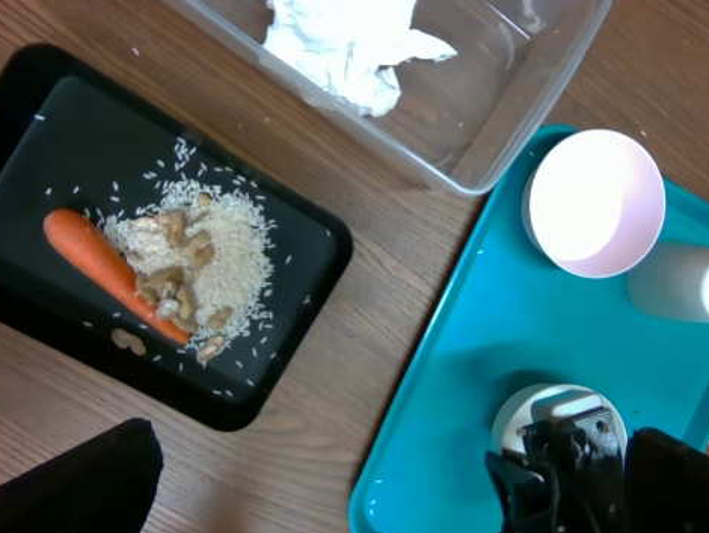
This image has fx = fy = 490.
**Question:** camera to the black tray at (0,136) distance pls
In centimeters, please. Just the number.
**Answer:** 35.7

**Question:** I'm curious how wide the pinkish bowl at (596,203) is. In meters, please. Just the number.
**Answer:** 0.116

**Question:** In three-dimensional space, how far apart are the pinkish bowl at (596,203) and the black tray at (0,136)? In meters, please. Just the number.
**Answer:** 0.476

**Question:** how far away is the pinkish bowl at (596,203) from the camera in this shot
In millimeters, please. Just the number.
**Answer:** 432

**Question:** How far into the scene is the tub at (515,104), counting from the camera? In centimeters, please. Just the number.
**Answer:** 38.1

